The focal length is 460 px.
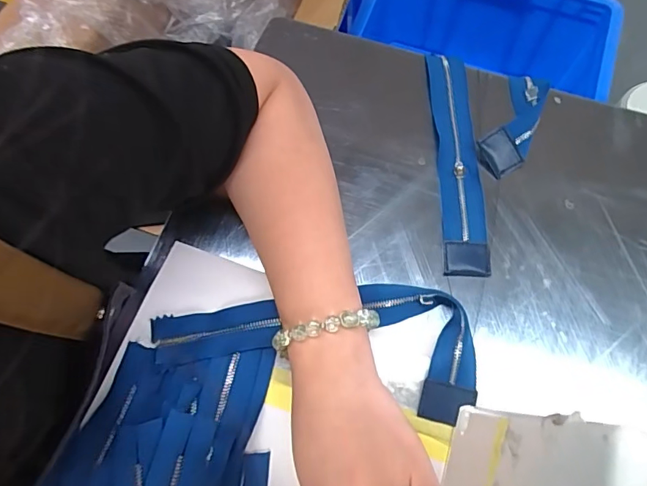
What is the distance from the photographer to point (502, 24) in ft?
2.26

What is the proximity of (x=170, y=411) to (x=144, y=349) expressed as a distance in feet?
0.18

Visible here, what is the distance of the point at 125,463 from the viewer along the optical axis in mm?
298

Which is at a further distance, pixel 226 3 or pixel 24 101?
pixel 226 3

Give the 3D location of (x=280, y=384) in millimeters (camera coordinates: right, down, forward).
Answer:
(-28, 95, 326)

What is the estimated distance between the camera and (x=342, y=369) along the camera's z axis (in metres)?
0.28

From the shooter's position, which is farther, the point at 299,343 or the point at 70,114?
the point at 299,343

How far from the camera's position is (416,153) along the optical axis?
0.37 metres

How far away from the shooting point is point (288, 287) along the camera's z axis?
11.82 inches

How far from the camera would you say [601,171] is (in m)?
0.35

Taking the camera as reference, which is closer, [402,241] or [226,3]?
[402,241]

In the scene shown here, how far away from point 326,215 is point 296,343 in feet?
0.27

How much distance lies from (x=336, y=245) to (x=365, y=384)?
0.09 metres

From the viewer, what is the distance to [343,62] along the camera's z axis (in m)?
0.39

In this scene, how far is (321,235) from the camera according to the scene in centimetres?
30.5

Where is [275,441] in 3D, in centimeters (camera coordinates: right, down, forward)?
(-3.0, 12.8, 31.5)

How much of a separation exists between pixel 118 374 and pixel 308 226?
16.4 cm

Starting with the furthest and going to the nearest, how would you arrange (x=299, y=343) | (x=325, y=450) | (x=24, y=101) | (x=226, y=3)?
(x=226, y=3) > (x=299, y=343) > (x=325, y=450) > (x=24, y=101)

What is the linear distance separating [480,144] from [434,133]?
0.124 feet

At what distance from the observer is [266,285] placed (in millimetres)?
343

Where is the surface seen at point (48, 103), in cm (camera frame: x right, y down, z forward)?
(-13.3, -6.8, 23.3)

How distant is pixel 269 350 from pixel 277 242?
3.06 inches

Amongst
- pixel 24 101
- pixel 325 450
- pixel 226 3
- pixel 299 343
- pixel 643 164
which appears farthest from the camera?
pixel 226 3
